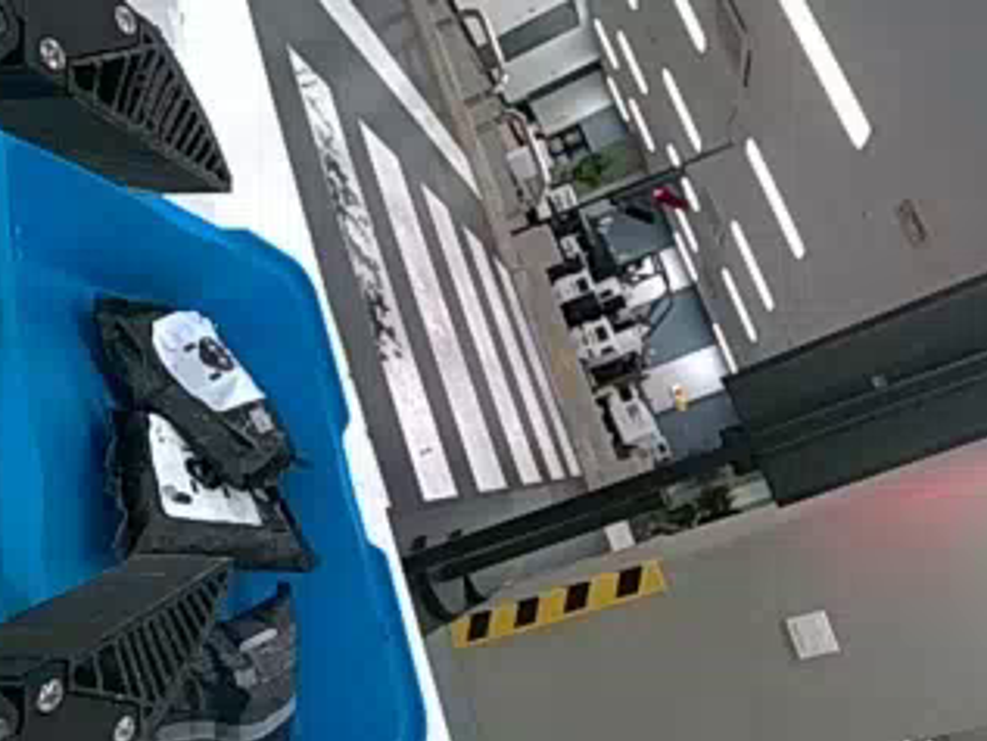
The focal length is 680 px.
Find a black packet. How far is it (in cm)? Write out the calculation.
Position in the image: (175, 375)
Endpoints: (124, 300), (258, 483)
Size in the image = √((258 - 124)² + (483 - 300)²) = 227 px
Real size ≈ 12.4 cm
Depth = focal length · real size / size in the image = 680 · 12.4 / 227 = 37.1 cm
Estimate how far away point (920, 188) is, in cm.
370.3
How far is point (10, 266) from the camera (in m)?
0.25
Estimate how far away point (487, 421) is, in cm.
406.9
